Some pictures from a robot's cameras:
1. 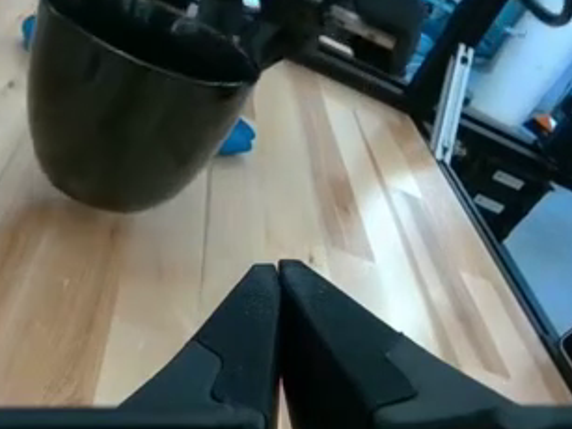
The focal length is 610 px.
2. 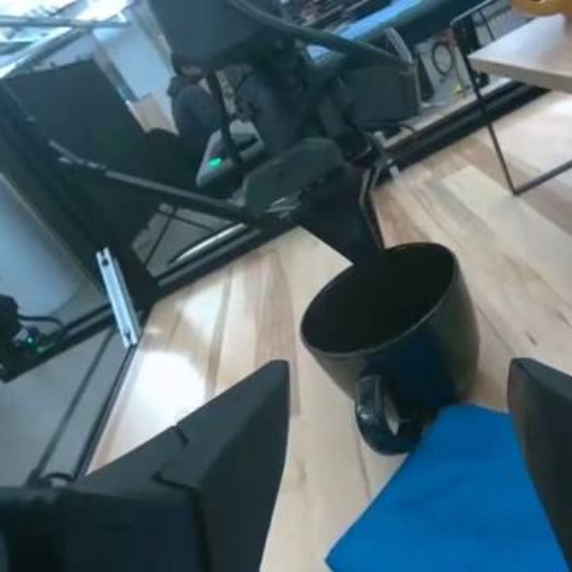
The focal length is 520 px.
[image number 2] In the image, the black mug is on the right.
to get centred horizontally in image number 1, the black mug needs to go right.
